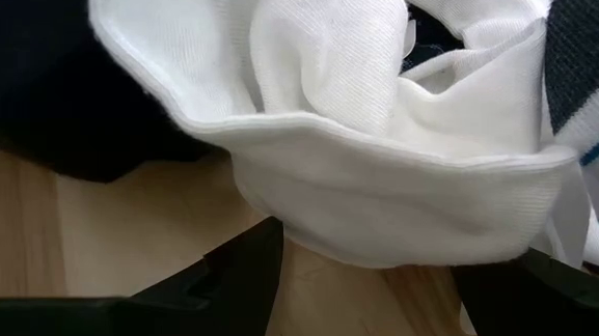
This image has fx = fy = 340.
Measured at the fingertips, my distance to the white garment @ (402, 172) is 0.047 meters.
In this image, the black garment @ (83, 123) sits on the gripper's left.
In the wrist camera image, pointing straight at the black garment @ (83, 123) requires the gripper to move up.
